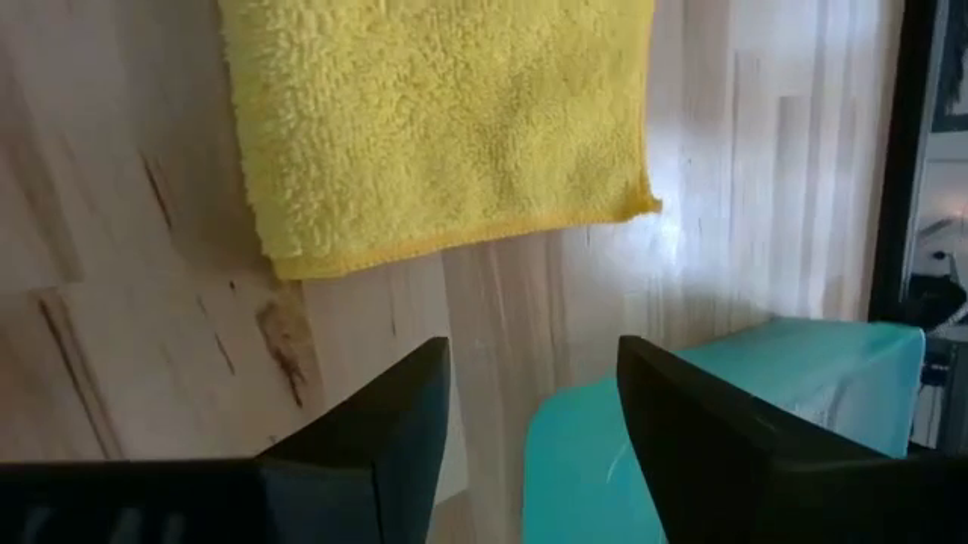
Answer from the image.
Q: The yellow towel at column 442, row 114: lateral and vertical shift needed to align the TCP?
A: left: 2 cm, then up: 5 cm
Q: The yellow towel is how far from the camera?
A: 14 cm
